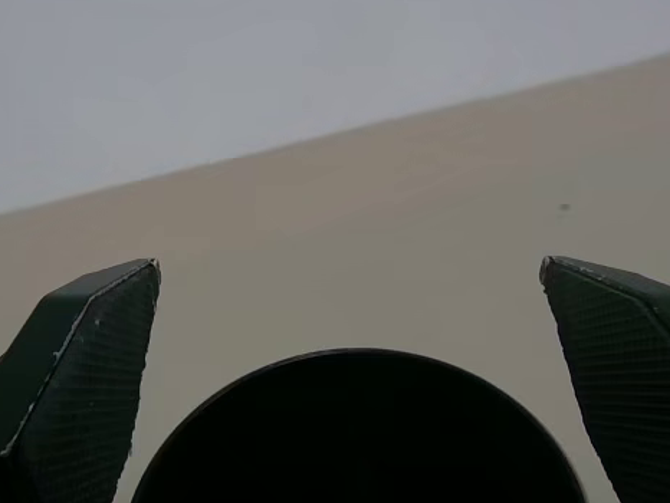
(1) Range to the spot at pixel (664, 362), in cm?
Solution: It's roughly 7.2 cm from the lens.
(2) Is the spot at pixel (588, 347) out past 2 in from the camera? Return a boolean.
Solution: true
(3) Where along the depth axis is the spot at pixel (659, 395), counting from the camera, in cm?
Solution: The depth is 7.3 cm.
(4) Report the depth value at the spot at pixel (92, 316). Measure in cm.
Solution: I'd estimate 7.1 cm.
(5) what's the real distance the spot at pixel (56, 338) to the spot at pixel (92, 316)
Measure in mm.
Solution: Around 7 mm.
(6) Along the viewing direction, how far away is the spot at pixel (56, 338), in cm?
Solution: Maybe 6.5 cm.
